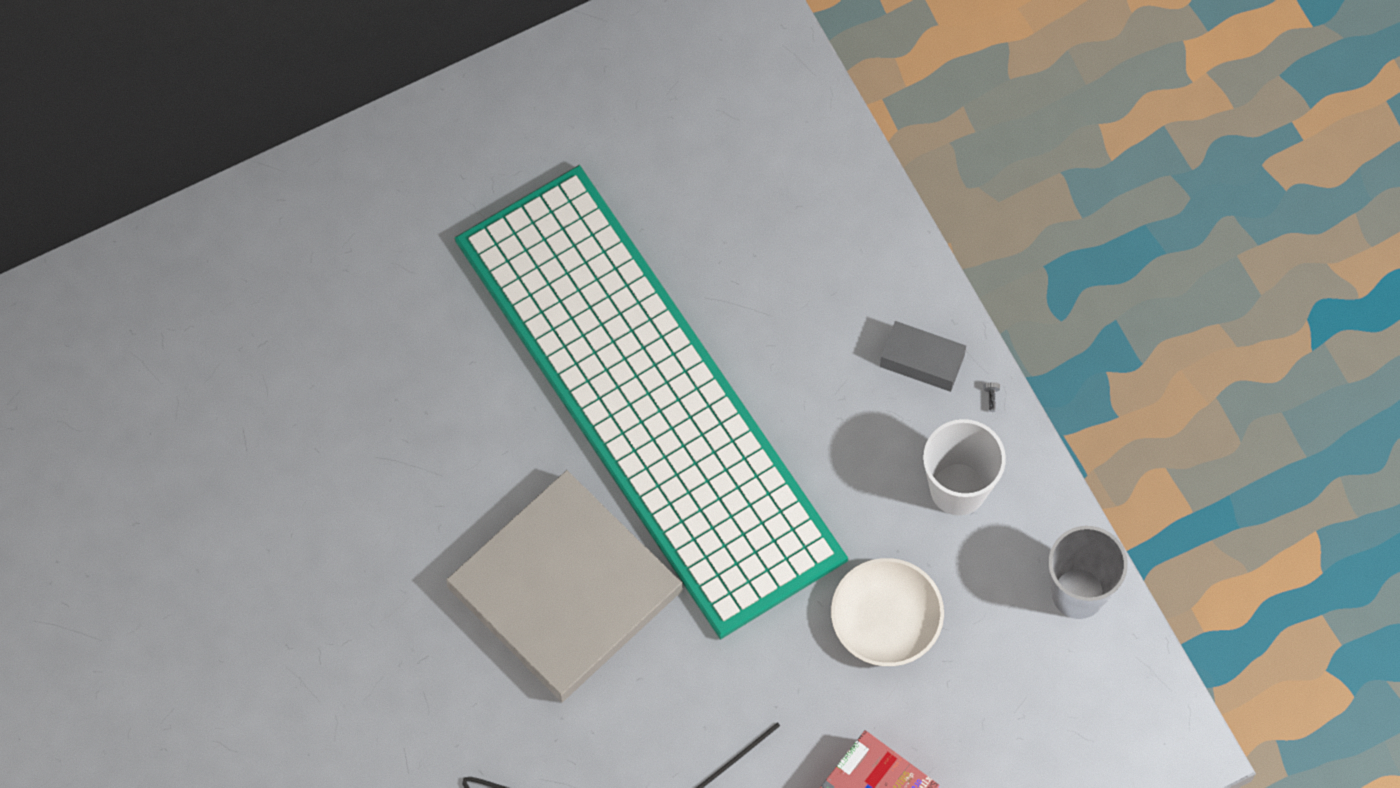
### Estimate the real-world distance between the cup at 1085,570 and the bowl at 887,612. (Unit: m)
0.17 m

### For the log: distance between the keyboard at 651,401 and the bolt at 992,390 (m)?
0.30 m

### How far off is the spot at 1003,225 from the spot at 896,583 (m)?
0.96 m

